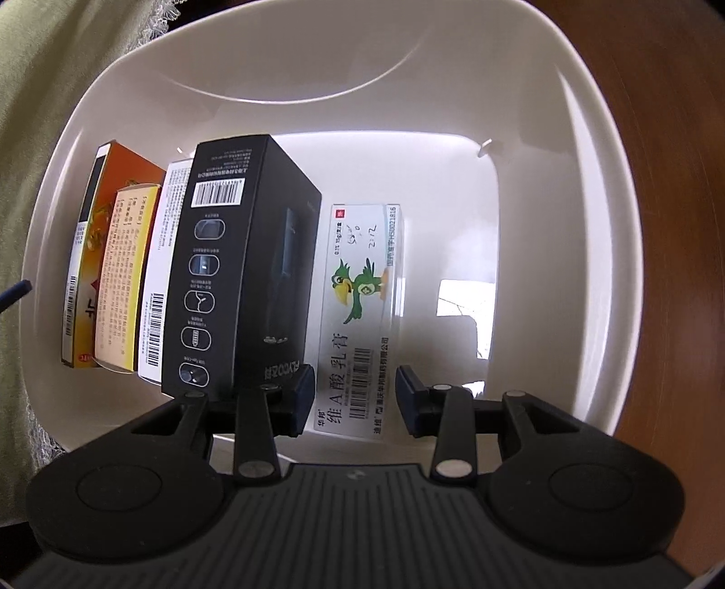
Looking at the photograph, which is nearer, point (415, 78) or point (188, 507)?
point (188, 507)

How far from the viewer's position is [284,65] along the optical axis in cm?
15.8

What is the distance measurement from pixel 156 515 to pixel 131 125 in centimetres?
24.3

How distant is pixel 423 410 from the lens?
0.311 ft

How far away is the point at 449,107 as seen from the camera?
0.172 m

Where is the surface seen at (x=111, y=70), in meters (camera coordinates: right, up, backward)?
(-0.158, 0.143, -0.137)

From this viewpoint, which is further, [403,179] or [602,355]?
[403,179]

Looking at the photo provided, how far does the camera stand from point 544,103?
102mm

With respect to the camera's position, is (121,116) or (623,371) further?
(121,116)

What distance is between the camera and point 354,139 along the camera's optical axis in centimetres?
21.2

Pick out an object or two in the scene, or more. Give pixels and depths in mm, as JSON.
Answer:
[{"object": "flat parrot-printed box", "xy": [358, 317], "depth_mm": 204}]

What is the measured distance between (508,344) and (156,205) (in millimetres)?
202

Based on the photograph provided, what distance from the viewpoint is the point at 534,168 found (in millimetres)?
126

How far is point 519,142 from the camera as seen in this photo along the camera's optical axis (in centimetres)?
13.9

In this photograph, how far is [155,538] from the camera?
0.034 meters

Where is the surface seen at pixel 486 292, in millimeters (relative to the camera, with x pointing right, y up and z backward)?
(76, 0, -187)

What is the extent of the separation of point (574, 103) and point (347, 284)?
6.25 inches

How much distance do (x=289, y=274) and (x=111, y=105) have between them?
176 millimetres
